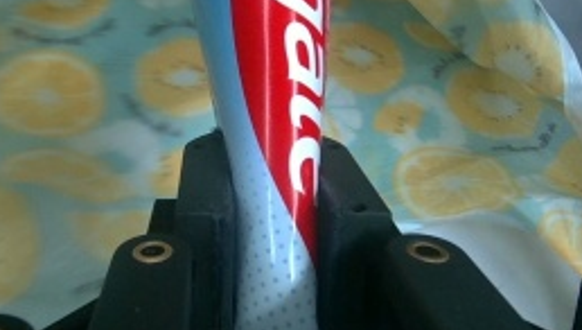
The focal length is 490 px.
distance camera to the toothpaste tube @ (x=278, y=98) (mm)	84
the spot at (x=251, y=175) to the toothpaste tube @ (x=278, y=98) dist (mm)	14
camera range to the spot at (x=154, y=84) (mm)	227
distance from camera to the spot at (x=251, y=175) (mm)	85
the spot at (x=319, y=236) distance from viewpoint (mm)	86
